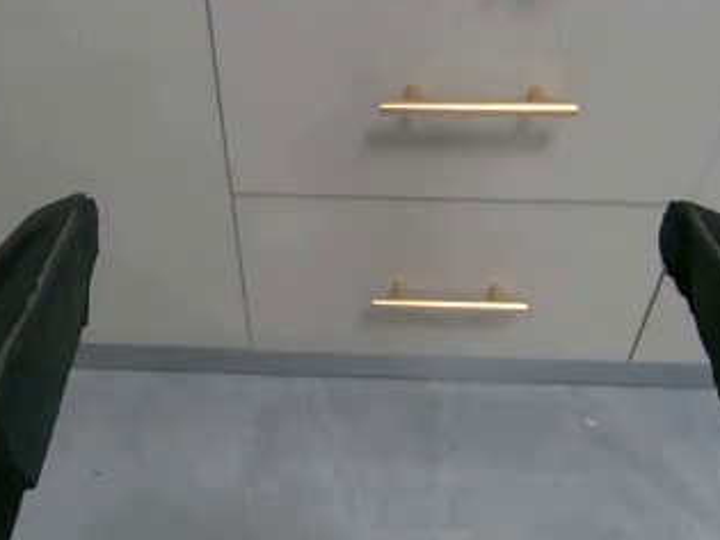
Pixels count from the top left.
Weighing the surface at x=291, y=298 against the drawers at pixel x=483, y=69 for camera distance, the nearer is the drawers at pixel x=483, y=69.
From the lens, the surface at x=410, y=94 is about 0.540 m away.
The surface at x=522, y=431 has a depth from the camera of 0.772 m.
The z-distance from the camera to the surface at x=33, y=110 is 0.550 m.
The surface at x=504, y=470 lies at roughly 0.746 m from the camera.
Measured from the camera, the surface at x=666, y=69 is 0.525 m away.
